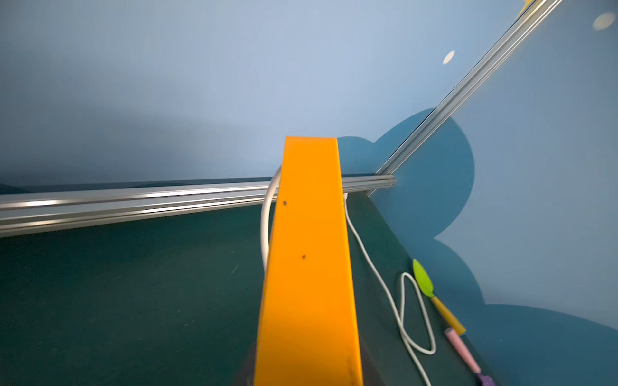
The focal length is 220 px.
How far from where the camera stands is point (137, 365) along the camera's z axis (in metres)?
0.26

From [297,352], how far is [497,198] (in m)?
0.68

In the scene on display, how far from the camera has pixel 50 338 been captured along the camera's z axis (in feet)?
0.77

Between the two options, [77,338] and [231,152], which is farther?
[231,152]

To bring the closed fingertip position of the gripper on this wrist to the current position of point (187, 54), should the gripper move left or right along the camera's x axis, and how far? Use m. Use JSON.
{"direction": "left", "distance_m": 0.123}

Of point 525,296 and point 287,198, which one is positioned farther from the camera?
point 525,296

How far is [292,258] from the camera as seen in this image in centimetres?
9.2

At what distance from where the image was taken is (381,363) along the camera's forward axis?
70 mm

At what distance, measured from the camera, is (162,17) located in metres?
0.20

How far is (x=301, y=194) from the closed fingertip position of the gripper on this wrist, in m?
0.06

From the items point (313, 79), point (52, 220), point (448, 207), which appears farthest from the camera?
point (448, 207)

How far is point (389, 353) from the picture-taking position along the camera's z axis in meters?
0.44

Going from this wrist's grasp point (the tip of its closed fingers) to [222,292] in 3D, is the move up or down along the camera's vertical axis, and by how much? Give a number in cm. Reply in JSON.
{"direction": "down", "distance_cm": 7.6}

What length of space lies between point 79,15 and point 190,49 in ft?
0.26

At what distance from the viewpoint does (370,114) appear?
46.2 centimetres

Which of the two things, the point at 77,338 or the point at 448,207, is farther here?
the point at 448,207

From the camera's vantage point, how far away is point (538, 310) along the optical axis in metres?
0.51

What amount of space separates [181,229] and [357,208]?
1.594ft

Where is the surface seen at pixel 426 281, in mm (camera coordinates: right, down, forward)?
(354, 201, 630)

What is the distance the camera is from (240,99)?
0.30 m

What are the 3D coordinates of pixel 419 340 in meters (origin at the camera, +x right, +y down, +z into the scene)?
(0.269, 0.289, 0.505)

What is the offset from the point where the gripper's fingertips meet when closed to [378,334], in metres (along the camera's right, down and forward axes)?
(0.154, 0.198, 0.359)

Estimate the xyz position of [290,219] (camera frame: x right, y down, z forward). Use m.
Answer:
(-0.007, 0.005, 0.102)

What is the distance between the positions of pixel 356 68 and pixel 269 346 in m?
0.38

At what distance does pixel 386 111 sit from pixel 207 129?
374 mm

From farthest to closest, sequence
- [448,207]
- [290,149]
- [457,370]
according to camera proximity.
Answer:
[448,207], [457,370], [290,149]

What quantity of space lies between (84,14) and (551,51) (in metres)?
0.76
